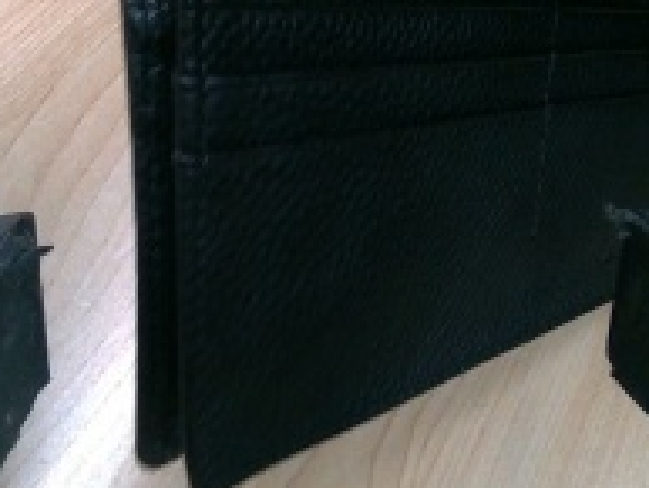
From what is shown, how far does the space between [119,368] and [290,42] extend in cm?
11.8

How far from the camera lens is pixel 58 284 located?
0.620 feet

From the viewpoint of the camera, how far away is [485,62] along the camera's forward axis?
126 mm

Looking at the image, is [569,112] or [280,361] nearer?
[280,361]

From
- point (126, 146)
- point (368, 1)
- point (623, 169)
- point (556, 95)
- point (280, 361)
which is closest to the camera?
point (368, 1)

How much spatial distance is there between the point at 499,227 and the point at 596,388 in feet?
0.292

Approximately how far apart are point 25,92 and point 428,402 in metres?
0.149

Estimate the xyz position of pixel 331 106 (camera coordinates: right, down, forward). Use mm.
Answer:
(1, -18, 98)

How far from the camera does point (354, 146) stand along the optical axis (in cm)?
10.2

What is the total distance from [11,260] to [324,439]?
6.9 centimetres

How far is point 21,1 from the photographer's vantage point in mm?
232

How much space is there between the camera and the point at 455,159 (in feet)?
0.414

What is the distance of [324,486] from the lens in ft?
0.595

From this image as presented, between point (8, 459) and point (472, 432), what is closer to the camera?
point (8, 459)

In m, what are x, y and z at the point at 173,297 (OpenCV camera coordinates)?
(-0.020, 0.007, 0.093)

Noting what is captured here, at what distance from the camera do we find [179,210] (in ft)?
0.293

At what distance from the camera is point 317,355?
125mm

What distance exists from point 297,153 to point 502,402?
0.432 ft

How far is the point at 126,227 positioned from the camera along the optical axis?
20.2 centimetres

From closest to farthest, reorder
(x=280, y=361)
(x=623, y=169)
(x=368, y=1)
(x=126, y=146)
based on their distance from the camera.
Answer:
(x=368, y=1) → (x=280, y=361) → (x=623, y=169) → (x=126, y=146)

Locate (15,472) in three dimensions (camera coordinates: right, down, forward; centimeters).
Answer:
(-7.2, 5.3, 16.5)

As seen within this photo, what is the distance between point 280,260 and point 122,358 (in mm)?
87

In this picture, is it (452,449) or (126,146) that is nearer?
(452,449)
